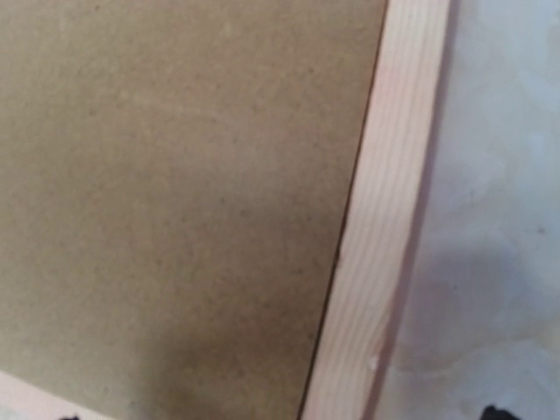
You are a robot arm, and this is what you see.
- What's the camera depth reading for the spot at x=493, y=236?
- About 0.114m
- The spot at x=444, y=368 and the spot at x=54, y=111: which one is nearer to the camera?
- The spot at x=444, y=368
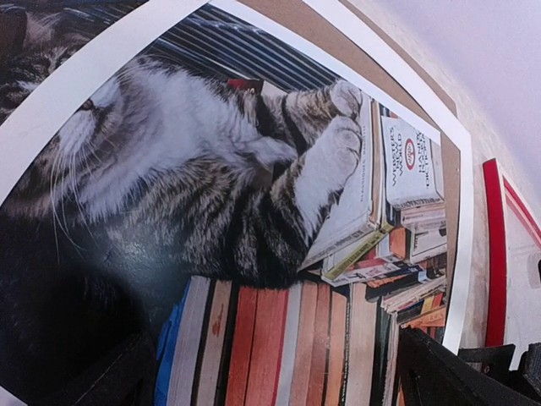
- What's the camera depth reading for the spot at x=111, y=311?
- About 0.096m
- The spot at x=319, y=171 and the spot at x=224, y=153: which one is nearer to the camera?
- The spot at x=224, y=153
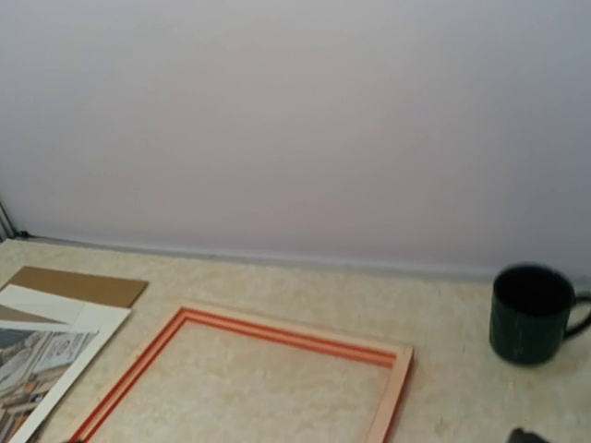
- What's the camera depth reading for the spot at x=307, y=84?
- About 0.582m
- The spot at x=345, y=239 and the spot at x=569, y=149: which one is nearer to the camera?
- The spot at x=569, y=149
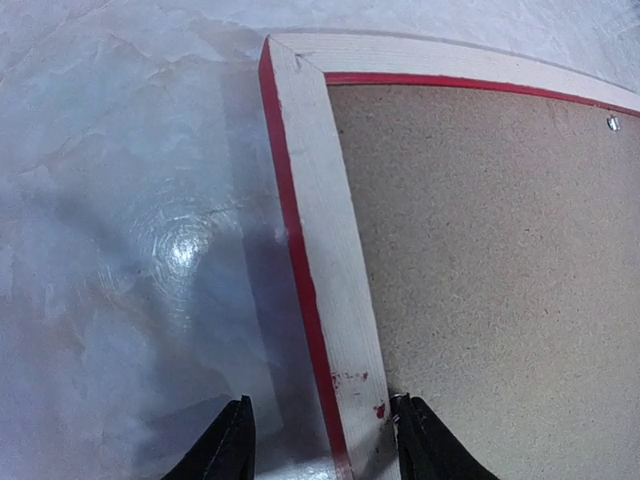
- What's the camera depth reading for the spot at x=514, y=305?
- About 0.120m
